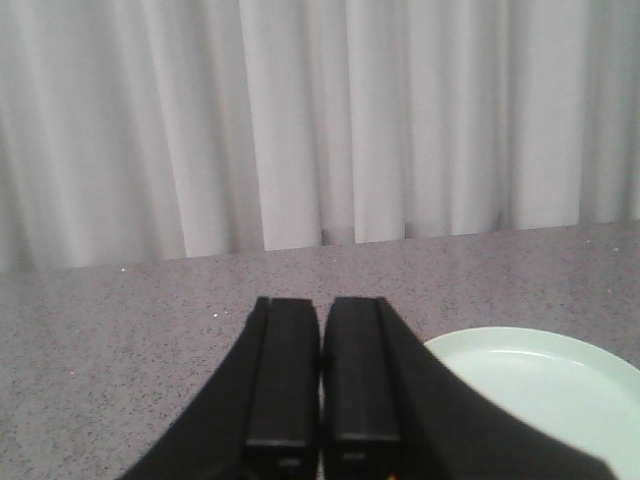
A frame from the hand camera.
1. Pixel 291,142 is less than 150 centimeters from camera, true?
yes
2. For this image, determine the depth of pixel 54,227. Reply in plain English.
Estimated at 74.0 centimeters.
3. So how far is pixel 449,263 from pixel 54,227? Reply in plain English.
Estimated: 56.4 centimeters.
